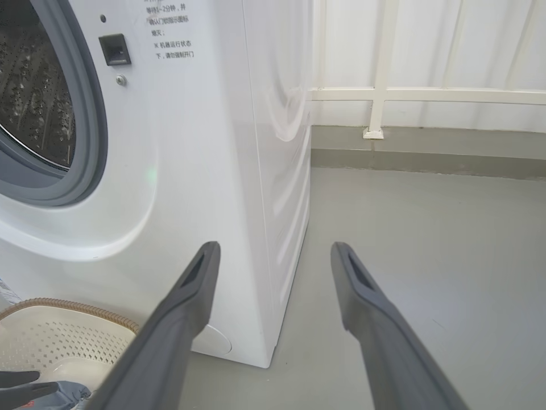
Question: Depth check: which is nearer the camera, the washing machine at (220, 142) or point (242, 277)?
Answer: The washing machine at (220, 142)

